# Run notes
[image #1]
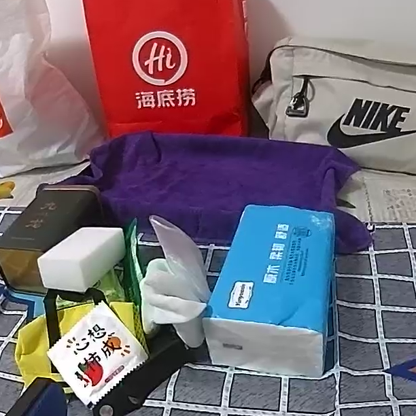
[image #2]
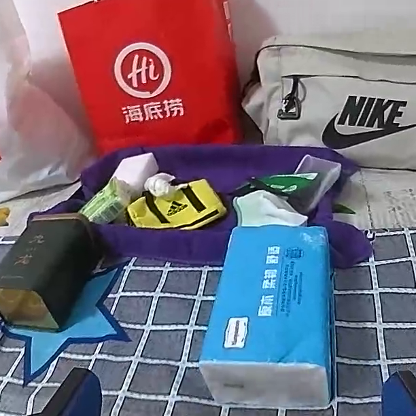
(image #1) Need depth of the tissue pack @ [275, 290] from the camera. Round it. About 31 cm
